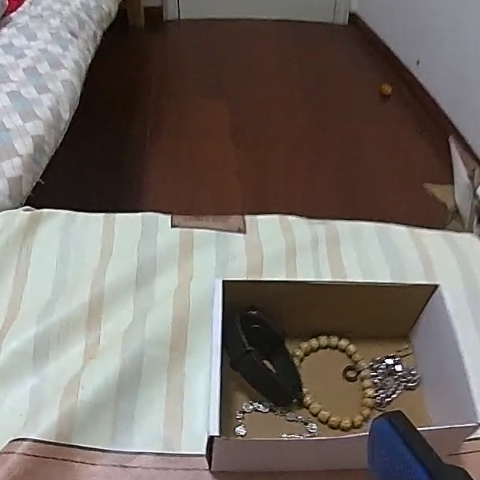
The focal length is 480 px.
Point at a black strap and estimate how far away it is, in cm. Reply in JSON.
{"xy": [272, 373], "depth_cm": 32.1}
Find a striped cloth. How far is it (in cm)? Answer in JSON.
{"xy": [65, 328], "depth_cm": 38.9}
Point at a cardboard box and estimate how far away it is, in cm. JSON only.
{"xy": [405, 321], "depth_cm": 35.5}
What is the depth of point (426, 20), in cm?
133.0
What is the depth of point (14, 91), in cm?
65.8
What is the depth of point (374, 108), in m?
1.480
